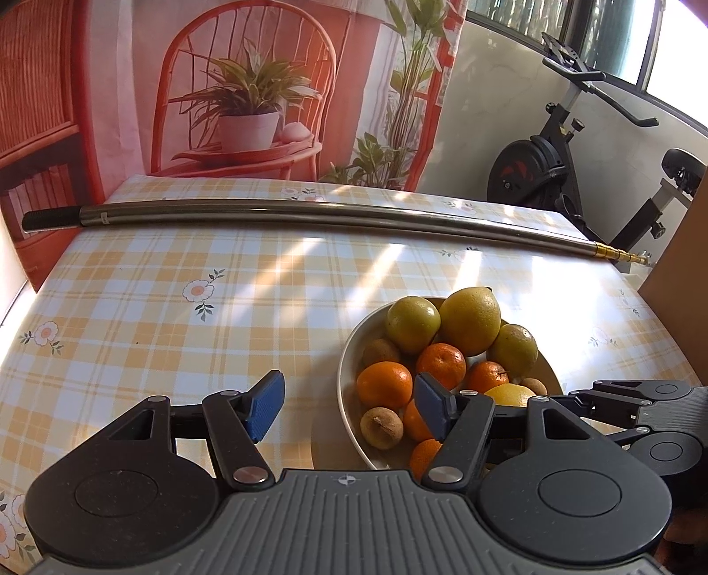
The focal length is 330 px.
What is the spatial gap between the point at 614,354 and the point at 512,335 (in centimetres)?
22.1

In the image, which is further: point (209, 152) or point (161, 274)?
point (209, 152)

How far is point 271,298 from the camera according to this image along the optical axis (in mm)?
301

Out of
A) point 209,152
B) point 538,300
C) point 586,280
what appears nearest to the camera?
point 538,300

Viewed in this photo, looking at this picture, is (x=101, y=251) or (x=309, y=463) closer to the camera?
(x=309, y=463)

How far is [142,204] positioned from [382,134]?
73.7 centimetres

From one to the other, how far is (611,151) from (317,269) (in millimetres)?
1449

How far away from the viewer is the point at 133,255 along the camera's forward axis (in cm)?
31.1

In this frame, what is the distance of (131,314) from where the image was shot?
0.837 ft

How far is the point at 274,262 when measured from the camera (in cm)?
34.1

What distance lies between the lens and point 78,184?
0.403 m

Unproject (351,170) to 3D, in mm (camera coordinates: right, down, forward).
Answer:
(11, -368, 898)

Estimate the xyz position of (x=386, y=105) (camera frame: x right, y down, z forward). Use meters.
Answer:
(0.110, -0.542, 0.809)

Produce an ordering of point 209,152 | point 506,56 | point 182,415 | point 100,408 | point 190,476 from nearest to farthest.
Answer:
point 190,476, point 182,415, point 100,408, point 209,152, point 506,56

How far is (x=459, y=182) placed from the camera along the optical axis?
5.057 feet

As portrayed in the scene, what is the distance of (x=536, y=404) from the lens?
0.084 m

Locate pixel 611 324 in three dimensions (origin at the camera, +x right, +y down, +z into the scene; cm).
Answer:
(38.1, 3.5, 36.6)

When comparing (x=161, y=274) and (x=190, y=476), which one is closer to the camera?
(x=190, y=476)

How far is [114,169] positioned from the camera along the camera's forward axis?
0.447 metres

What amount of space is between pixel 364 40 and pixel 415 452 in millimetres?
825

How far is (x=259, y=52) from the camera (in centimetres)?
48.9

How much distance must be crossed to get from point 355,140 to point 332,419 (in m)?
0.798

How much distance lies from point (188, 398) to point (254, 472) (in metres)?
0.183
